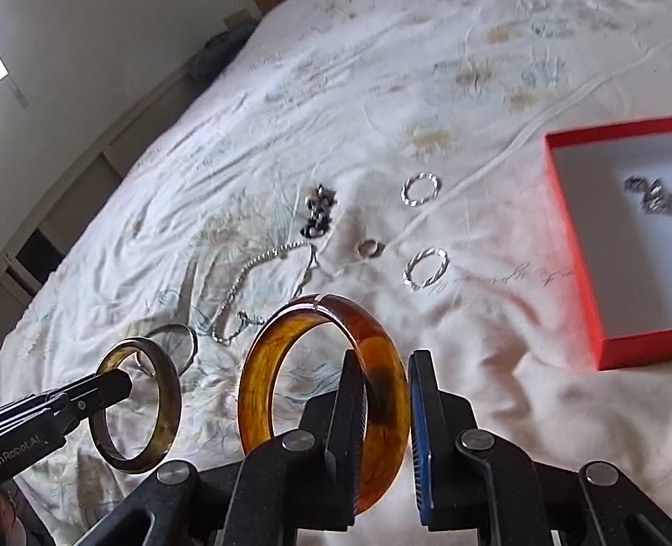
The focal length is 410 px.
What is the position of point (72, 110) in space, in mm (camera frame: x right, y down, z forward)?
(-1144, -658, 1354)

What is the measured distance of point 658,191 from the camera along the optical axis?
233 mm

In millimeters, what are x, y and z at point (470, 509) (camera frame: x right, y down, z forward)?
(24, 45, 64)

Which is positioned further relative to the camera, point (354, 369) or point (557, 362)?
point (557, 362)

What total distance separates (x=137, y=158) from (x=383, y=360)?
6.248ft

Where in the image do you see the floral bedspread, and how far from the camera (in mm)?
(508, 391), 216 mm

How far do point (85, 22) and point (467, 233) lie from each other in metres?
1.94

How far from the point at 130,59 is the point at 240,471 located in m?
2.07

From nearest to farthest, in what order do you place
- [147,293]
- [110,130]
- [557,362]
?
[557,362] → [147,293] → [110,130]

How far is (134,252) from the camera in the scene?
0.62m

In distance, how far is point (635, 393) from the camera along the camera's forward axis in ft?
0.56

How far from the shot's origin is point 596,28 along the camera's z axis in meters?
0.47

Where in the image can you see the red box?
(601,310)

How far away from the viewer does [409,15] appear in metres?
0.88

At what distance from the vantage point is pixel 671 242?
8.54 inches

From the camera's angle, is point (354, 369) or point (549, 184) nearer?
point (354, 369)

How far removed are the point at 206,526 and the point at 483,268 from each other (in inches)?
10.44

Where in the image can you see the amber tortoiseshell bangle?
[272, 370]

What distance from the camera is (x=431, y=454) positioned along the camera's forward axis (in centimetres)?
7.5

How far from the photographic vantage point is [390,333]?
11.40 inches
